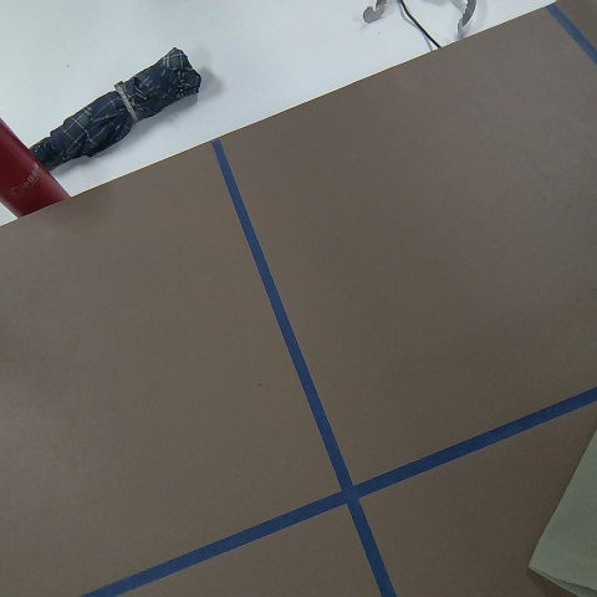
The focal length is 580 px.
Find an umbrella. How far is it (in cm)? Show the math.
Location: (102, 123)
Edges: (104, 95), (127, 131)
Size in pixels = √((127 − 104)² + (131 − 95)²) = 43 px
Physical size ≈ 5.5 cm
Distance from the camera = focal length × physical size ÷ size in pixels = 580 × 5.5 ÷ 43 = 74.2 cm
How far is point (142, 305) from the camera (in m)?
0.56
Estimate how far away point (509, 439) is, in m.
0.46
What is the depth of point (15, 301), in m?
0.59
